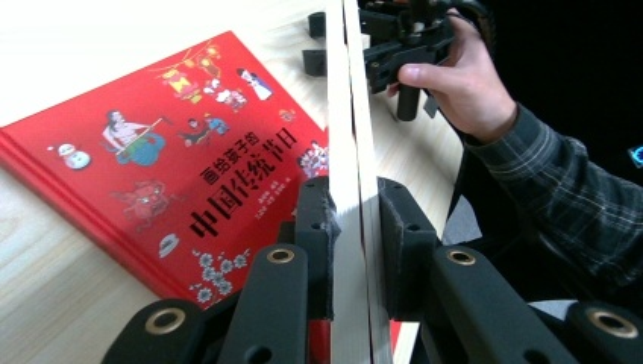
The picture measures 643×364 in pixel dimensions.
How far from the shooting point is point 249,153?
0.22 m

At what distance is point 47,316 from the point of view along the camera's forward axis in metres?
0.13

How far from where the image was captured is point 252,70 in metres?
0.26

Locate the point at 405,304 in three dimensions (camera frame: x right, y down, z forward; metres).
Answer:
(0.020, 0.029, 0.079)

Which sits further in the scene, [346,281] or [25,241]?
[25,241]

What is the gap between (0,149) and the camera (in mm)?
138

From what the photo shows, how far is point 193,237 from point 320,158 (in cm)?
12.1

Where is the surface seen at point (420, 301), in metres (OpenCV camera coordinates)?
(0.024, 0.029, 0.079)

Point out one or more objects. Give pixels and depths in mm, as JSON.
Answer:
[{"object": "red book", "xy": [175, 166], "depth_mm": 183}]

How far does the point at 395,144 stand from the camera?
0.37 m

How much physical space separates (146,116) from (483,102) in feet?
0.94

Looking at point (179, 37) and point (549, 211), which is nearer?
point (179, 37)

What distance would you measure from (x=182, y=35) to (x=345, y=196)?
207 millimetres

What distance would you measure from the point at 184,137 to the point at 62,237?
78mm

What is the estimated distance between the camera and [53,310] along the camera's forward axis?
13.5 centimetres

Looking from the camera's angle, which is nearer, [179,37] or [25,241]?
[25,241]

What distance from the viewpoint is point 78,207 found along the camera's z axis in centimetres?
14.7

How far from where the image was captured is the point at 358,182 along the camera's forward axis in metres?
0.11
